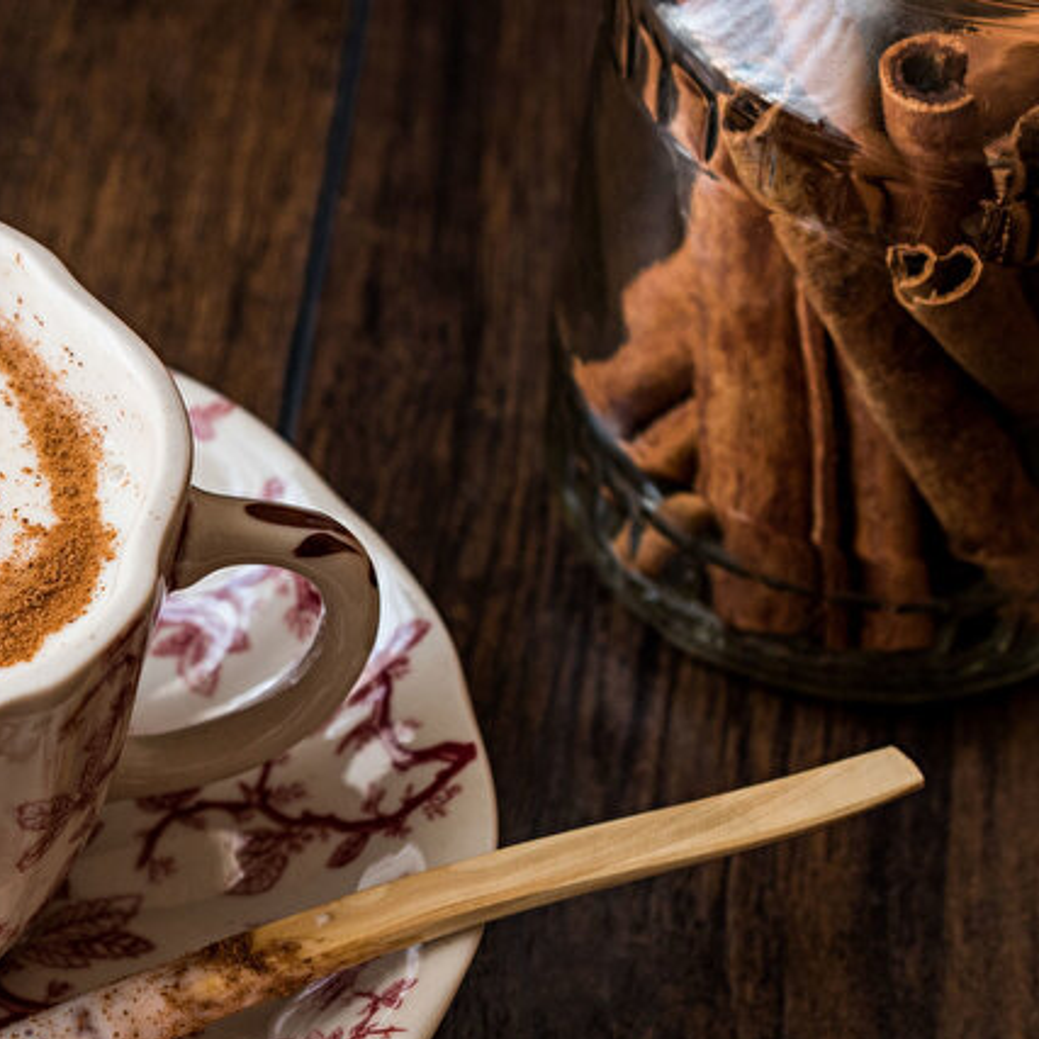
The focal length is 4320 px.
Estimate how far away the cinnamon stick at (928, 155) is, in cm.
45.6
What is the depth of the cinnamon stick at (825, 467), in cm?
48.9
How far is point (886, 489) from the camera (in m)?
0.49
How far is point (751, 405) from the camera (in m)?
0.49
